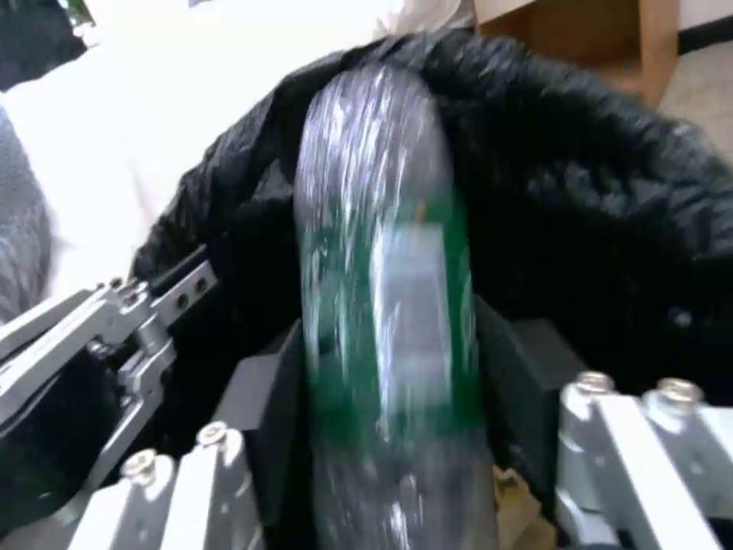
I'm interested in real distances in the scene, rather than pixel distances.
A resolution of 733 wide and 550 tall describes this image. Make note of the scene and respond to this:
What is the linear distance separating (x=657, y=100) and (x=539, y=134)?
102.3cm

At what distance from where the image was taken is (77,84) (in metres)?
0.489

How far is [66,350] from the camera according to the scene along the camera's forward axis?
120mm

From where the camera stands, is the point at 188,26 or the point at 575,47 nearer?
the point at 188,26

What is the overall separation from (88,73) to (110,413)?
519 millimetres

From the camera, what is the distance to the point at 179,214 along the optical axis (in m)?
0.171

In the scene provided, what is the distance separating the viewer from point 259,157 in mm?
169

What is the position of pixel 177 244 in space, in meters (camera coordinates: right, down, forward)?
(-0.086, -0.009, 0.171)

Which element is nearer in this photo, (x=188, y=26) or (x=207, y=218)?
(x=207, y=218)

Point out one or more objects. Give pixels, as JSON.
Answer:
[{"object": "bin", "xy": [595, 191]}, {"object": "bottle", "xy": [382, 266]}]

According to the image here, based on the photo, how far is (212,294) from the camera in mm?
178

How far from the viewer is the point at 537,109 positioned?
0.495ft

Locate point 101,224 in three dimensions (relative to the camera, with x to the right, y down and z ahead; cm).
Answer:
(-34.8, -4.5, 49.2)

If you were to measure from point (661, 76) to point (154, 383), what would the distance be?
1.192 metres

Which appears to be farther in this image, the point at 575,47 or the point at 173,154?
the point at 575,47

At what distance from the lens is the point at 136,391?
142 millimetres

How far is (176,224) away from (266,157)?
1.84 inches

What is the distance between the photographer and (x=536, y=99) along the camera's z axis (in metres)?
0.150
